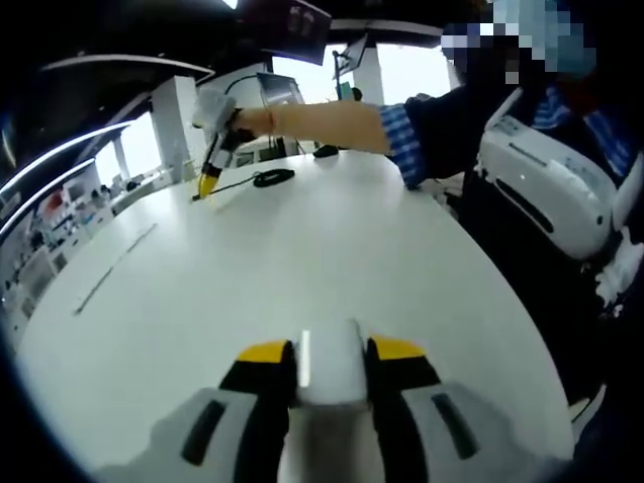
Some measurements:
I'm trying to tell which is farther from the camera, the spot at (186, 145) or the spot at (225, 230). The spot at (186, 145), I'd say.
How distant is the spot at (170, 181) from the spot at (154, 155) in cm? That's roughly 261.7 centimeters.
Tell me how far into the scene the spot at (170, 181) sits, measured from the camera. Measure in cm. It's about 241.4 centimeters away.
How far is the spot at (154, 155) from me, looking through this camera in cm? Somewhere near 368.2 centimeters.
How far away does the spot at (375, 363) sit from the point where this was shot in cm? That's 8.2 centimeters.
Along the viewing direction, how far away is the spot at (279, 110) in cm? It's roughly 32.4 centimeters from the lens.
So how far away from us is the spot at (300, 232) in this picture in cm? Maybe 25.8 centimeters.
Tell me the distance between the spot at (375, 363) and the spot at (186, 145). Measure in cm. Approximately 472.5 centimeters.
